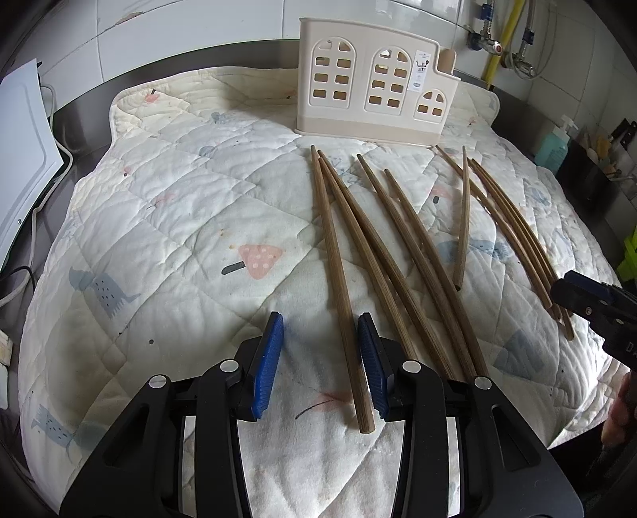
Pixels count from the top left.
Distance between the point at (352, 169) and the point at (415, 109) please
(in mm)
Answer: 124 mm
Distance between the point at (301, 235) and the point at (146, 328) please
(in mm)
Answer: 117 mm
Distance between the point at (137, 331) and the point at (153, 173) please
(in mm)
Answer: 178 mm
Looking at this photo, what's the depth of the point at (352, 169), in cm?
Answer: 22.0 cm
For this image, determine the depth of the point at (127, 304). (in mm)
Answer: 118 mm
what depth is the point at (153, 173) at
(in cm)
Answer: 20.4 cm
